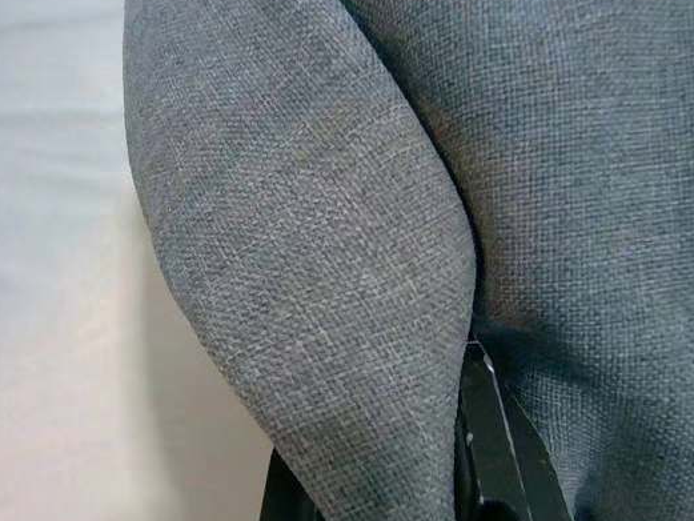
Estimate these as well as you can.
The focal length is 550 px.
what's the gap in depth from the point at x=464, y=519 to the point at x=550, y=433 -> approximately 2.1 cm
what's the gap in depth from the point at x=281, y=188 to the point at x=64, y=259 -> approximately 29.1 cm
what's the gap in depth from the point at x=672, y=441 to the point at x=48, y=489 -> approximately 18.2 cm
